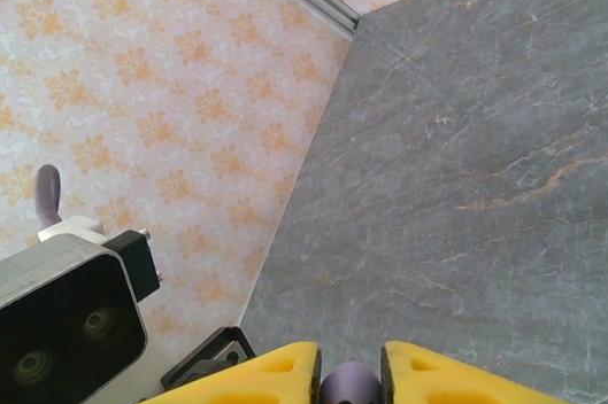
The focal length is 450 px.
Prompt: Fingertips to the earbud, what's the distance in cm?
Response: The earbud is 1.1 centimetres away.

